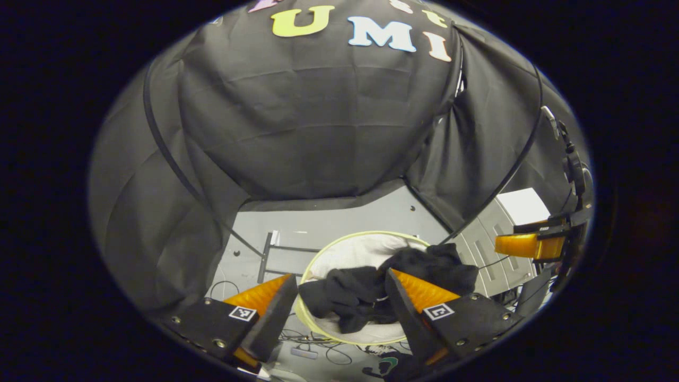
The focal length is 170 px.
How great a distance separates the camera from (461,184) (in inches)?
34.62

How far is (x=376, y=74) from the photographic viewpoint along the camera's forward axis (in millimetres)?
635

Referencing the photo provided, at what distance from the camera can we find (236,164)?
80.9 cm

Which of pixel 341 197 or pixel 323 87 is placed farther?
pixel 341 197

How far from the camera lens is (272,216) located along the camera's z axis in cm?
100.9

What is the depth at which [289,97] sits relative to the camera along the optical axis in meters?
0.663

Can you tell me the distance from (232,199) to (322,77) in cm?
94.1

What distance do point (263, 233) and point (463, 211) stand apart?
48.66 inches

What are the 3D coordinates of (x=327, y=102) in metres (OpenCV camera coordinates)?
(-0.058, -0.495, 0.711)

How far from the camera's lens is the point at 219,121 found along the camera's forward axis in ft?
2.043

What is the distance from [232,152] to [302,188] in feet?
1.581

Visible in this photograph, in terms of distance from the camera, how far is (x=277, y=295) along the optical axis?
3.82 inches

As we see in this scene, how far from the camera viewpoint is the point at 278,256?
81.4 cm

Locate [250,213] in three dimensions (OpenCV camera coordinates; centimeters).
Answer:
(-59.8, 16.2, 102.2)

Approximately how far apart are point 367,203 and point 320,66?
3.061 ft

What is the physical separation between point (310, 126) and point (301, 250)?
723mm

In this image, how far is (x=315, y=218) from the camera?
39.11 inches

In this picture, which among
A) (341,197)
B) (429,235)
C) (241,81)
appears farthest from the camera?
(341,197)

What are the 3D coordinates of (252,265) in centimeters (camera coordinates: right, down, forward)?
(-47.0, 44.9, 76.0)

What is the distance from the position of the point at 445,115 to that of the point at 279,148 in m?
1.135

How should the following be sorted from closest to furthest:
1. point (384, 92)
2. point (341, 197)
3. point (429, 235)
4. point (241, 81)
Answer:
point (241, 81), point (384, 92), point (429, 235), point (341, 197)

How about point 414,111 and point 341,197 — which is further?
point 341,197
